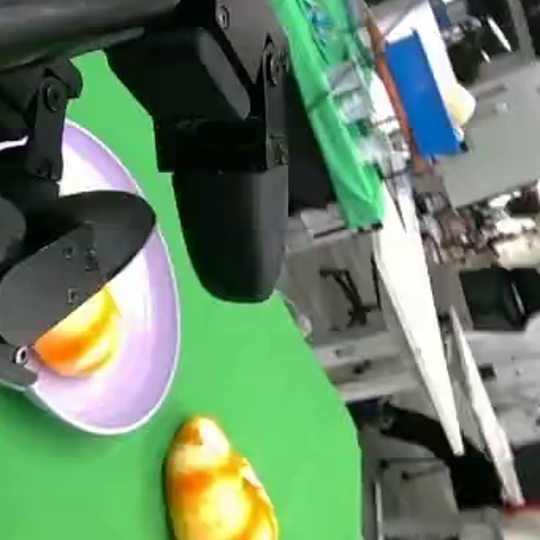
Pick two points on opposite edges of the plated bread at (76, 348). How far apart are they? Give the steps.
True span: about 5.3 cm
Opposite edges: (50, 369), (121, 314)
Span in pixels = sqrt((121 - 50)^2 + (369 - 314)^2) = 90 px
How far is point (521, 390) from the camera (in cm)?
376.6
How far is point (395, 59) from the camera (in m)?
1.14
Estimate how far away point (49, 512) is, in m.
0.31
